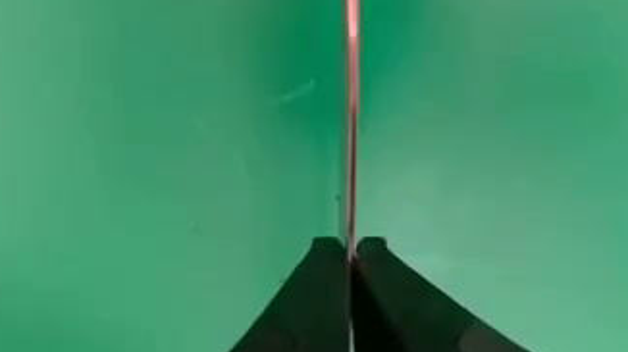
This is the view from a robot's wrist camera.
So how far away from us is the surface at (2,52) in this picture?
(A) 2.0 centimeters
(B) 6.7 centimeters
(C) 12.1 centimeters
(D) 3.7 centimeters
(C) 12.1 centimeters
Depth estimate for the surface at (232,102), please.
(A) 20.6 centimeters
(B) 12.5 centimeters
(B) 12.5 centimeters
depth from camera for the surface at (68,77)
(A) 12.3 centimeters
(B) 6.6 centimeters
(A) 12.3 centimeters
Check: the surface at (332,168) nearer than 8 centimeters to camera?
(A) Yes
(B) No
(B) No
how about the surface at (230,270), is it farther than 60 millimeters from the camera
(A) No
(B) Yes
(B) Yes
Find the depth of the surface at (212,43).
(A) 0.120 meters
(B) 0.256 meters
(A) 0.120 meters
